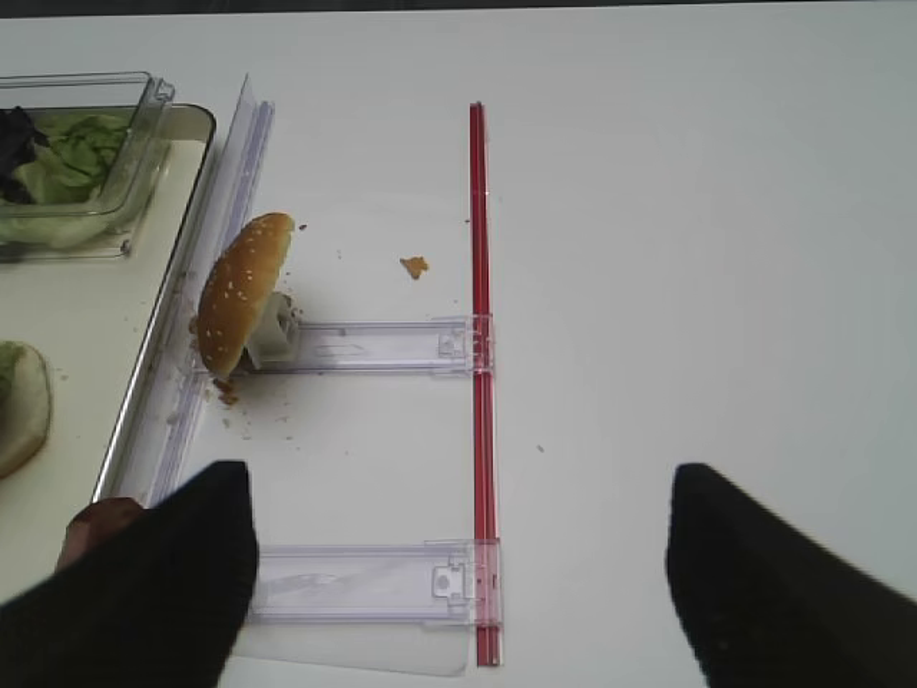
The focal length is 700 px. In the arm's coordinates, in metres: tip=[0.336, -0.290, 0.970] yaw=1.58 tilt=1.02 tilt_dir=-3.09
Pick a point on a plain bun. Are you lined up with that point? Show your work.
Plain bun: at (245, 294)
Going straight down, the gripper lands: below the image
Offset right in the image: about -0.111 m
Offset up in the image: about 0.165 m
Image right, in the arm's axes = (cos(yaw), sin(yaw)) = (cos(1.58), sin(1.58)) = (-0.009, 1.000)
Image up, in the arm's axes = (-sin(yaw), cos(yaw)) = (-1.000, -0.009)
Move = offset right * image right + offset up * image up = -0.111 * (-0.009, 1.000) + 0.165 * (-1.000, -0.009) = (-0.164, -0.112) m
New position = tip + move = (0.336, -0.290) + (-0.164, -0.112) = (0.172, -0.402) m
Distance to move = sqrt((-0.164)^2 + (-0.112)^2) = 0.199 m
Lined up (within 0.02 m)? 0.199 >= 0.02, so no
